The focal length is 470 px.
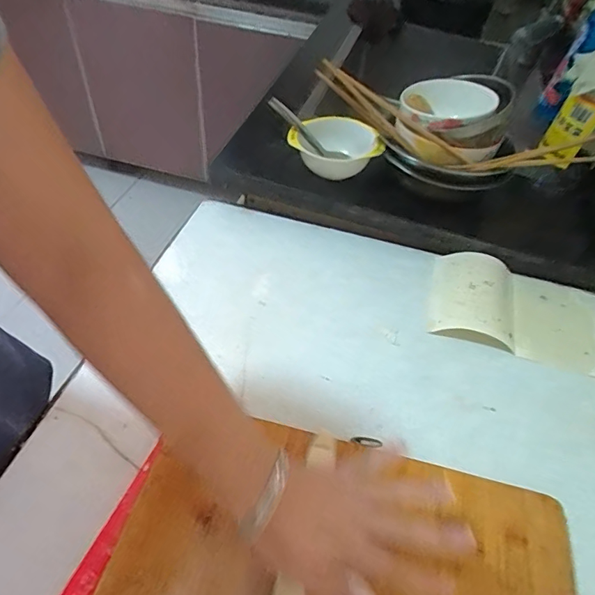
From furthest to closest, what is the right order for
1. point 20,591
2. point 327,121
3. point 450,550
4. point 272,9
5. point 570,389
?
point 272,9, point 327,121, point 570,389, point 20,591, point 450,550

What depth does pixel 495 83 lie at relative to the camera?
2.142ft

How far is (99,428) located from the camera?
1.557ft

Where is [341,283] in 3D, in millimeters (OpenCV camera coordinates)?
(60, -19, 634)

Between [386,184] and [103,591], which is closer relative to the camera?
[103,591]

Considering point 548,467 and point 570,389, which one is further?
point 570,389

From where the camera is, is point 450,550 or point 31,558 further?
point 31,558

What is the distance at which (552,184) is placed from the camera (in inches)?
29.04

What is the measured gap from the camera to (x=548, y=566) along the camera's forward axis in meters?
0.390

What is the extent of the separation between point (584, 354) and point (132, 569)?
539 millimetres

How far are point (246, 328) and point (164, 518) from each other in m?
0.231

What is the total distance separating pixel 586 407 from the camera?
1.730 ft

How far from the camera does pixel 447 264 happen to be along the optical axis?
64.8 cm

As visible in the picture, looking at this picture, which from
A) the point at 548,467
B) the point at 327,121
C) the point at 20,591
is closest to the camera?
the point at 20,591

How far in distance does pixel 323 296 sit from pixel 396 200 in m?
0.173

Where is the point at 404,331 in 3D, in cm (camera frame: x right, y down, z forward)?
(13.2, 4.3, 57.9)

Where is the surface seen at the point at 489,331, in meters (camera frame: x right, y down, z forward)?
(0.229, 0.041, 0.560)

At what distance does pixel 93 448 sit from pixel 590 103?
73.5 cm

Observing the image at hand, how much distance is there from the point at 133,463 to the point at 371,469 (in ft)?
0.760

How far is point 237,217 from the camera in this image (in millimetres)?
727

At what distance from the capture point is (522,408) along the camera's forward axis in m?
0.520

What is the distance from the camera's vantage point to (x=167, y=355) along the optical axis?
1.060 feet

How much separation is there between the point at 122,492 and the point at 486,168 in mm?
561
